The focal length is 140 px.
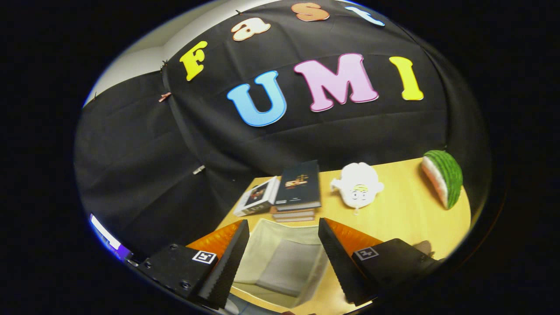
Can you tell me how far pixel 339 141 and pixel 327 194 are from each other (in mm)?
333

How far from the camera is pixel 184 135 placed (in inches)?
33.78

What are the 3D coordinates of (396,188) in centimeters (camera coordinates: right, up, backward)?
(45.9, -12.0, -44.4)

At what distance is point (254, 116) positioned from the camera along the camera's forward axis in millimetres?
749

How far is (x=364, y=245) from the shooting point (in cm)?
7.8

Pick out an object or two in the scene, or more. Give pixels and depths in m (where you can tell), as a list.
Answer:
- light yellow wooden table (407, 214)
- dark navy hardcover book (300, 183): 0.537 m
- plush toy (358, 184): 0.439 m
- open fabric storage box (280, 262): 0.338 m
- watermelon-slice toy (442, 178)

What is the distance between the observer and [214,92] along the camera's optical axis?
707 millimetres

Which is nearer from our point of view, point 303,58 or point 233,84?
point 303,58

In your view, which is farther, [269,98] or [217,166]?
[217,166]

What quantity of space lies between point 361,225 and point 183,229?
98.3cm

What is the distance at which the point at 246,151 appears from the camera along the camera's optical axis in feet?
2.840

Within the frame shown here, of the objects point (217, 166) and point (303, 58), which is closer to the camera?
point (303, 58)

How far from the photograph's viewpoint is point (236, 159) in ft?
3.078

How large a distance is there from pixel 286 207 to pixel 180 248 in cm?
43.2

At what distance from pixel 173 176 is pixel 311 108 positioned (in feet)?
3.166

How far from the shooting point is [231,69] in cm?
60.4

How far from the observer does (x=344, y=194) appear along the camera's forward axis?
18.58 inches

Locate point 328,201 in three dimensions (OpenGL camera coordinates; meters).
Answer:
(0.184, -0.179, -0.553)
